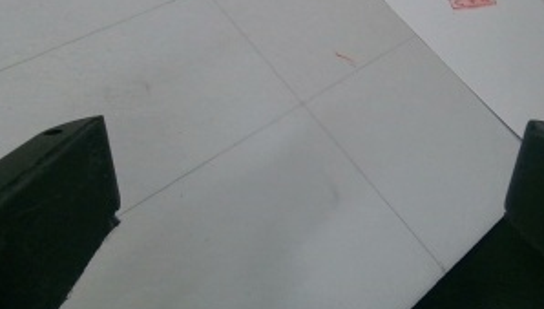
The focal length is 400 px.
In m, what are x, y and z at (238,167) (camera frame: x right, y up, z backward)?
(-0.016, -0.006, -0.188)

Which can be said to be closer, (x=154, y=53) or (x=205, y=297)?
(x=205, y=297)

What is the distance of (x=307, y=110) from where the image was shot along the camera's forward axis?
0.207 m

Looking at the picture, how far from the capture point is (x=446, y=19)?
25.2cm

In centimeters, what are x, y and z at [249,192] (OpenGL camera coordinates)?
(-1.0, -1.8, -18.3)

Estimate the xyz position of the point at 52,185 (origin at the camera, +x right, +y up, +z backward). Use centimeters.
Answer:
(-3.8, -0.5, -6.9)

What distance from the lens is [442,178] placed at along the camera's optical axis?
0.664 feet

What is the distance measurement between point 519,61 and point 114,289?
0.262 m

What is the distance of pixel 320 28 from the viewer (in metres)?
0.233

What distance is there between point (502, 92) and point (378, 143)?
9.3 cm

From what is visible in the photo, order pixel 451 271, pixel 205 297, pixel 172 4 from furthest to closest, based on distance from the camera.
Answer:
pixel 172 4 → pixel 451 271 → pixel 205 297

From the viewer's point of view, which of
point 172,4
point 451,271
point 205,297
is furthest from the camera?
point 172,4

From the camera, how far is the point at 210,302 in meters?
0.160

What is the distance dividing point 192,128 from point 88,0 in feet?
0.310

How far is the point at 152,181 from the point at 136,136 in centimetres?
2.4

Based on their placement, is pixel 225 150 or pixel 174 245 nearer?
pixel 174 245

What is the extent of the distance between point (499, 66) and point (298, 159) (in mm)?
148

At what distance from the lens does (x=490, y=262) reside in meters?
0.202

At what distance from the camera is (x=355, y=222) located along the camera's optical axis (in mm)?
185

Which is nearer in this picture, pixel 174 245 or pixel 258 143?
pixel 174 245

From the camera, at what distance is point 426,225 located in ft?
0.621

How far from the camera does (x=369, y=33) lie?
9.34 inches

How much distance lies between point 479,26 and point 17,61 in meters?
0.266
